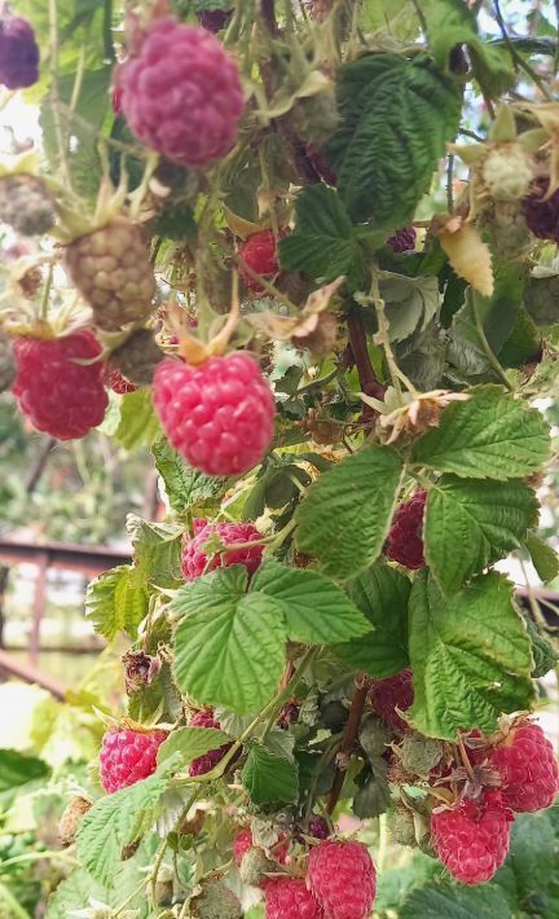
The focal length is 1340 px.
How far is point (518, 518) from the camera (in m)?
0.286
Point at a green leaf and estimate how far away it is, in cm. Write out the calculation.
Position in the image: (390, 135)
Opposite edges: (374, 224), (406, 60)
Apparent span = √((406 - 374)² + (224 - 60)²) = 167 px
True span ≈ 3.4 cm
Depth = focal length × true span / apparent span = 1340 × 3.4 / 167 = 27.3 cm
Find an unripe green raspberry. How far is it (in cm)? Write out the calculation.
Position in the image: (507, 172)
Opposite edges: (505, 199), (510, 144)
Apparent span = √((510 - 505)² + (199 - 144)²) = 55 px
True span ≈ 1.1 cm
Depth = focal length × true span / apparent span = 1340 × 1.1 / 55 = 26.8 cm
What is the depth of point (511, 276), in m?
0.309
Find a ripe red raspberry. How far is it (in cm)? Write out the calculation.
Position in the image: (176, 83)
Opposite edges: (159, 20), (203, 165)
Apparent span = √((203 - 159)² + (165 - 20)²) = 152 px
True span ≈ 2.6 cm
Depth = focal length × true span / apparent span = 1340 × 2.6 / 152 = 22.9 cm
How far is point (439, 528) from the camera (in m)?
0.280
